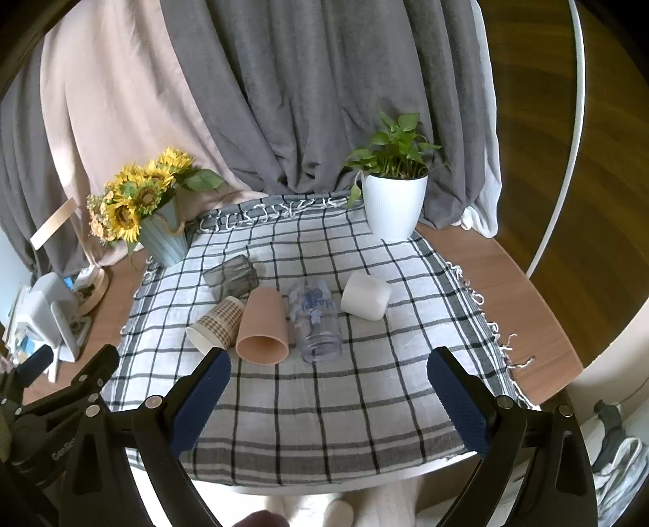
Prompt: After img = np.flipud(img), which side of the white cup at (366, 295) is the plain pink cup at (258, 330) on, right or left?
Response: Left.

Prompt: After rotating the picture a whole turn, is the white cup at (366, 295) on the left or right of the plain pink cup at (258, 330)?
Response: Right.

